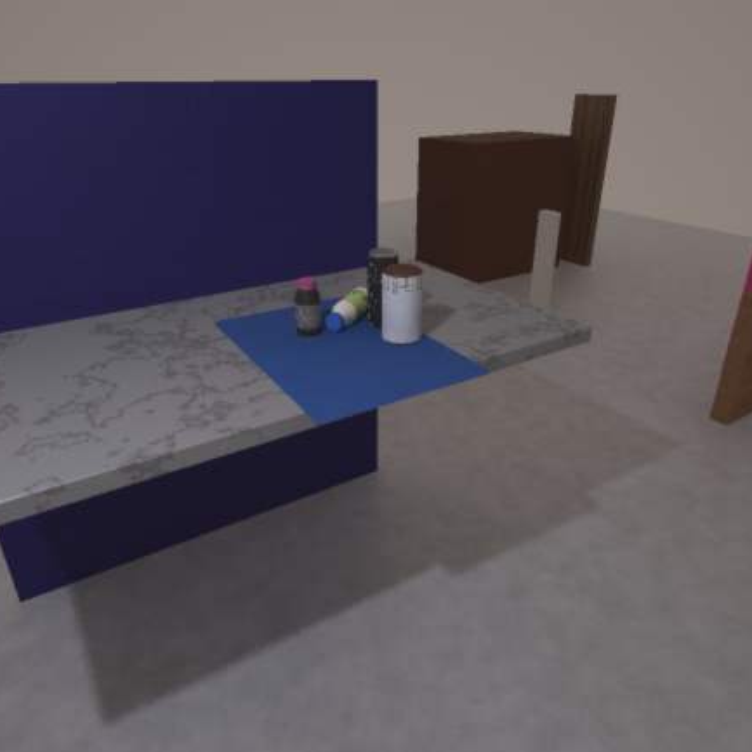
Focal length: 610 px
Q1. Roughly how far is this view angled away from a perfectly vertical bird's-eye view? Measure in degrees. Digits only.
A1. 64

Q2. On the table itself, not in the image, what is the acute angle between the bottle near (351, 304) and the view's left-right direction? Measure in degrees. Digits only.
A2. 70

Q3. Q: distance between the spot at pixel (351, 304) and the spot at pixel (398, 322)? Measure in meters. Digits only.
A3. 0.126

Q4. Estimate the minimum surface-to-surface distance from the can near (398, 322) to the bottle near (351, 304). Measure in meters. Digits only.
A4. 0.064

